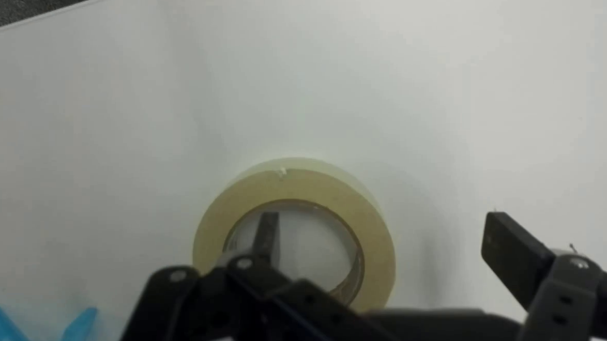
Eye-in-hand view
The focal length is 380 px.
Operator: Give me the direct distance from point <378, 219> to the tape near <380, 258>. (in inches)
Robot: Estimated: 0.9 inches.
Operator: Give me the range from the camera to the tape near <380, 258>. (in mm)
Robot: Maybe 201 millimetres.
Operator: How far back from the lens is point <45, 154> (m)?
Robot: 0.225 metres, roughly.
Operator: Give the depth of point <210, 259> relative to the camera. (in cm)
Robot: Looks like 20.7 centimetres.
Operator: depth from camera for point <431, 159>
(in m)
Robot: 0.209 metres, roughly.
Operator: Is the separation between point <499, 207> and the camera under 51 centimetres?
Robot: yes
